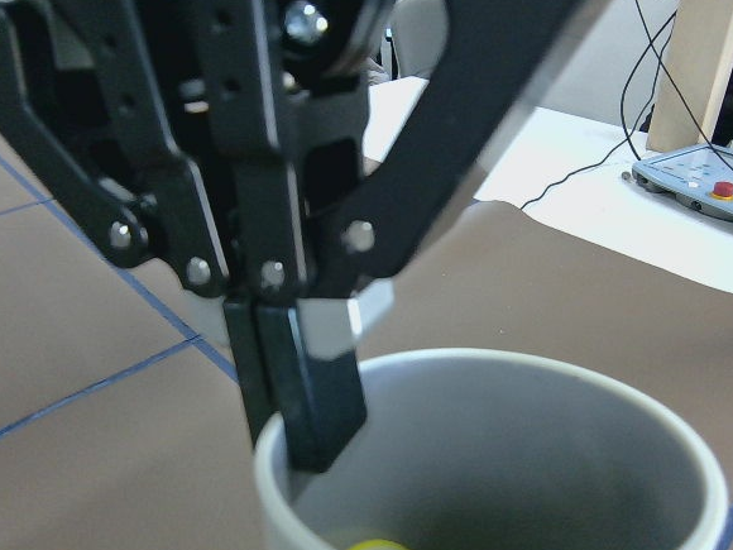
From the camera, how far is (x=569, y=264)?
61.1cm

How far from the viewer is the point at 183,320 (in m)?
0.55

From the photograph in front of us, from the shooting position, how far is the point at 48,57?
12.3 centimetres

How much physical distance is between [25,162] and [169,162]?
1.51 inches

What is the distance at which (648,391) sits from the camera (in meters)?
0.45

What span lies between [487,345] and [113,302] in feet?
1.18

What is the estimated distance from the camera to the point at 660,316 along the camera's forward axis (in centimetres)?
52.9

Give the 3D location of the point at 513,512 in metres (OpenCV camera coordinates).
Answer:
(0.039, 0.063, 0.152)

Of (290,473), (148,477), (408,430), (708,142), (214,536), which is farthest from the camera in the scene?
(708,142)

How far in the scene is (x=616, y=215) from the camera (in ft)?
3.01

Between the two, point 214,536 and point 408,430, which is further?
point 214,536

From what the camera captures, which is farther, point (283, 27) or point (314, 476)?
point (314, 476)

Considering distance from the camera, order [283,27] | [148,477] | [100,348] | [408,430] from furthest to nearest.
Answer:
[100,348] > [148,477] > [408,430] > [283,27]

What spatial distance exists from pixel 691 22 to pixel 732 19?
0.205 ft

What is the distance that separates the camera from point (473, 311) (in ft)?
1.79

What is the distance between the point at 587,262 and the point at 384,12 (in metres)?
0.56

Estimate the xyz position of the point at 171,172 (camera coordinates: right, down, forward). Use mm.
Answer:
(-39, -20, 118)

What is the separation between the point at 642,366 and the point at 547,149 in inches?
31.11

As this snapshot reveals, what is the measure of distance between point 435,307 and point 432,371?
40.3cm

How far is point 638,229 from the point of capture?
879 millimetres

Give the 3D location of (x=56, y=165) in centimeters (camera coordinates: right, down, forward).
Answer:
(-6.6, -2.3, 12.6)

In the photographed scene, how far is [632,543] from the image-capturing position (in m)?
0.13
